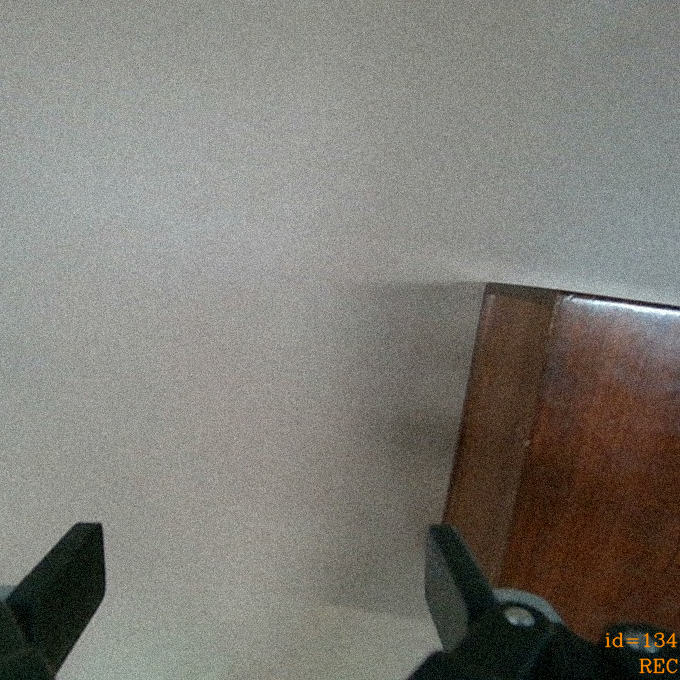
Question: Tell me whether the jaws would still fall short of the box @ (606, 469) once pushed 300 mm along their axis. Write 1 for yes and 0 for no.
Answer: 0

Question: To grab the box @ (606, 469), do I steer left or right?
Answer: right

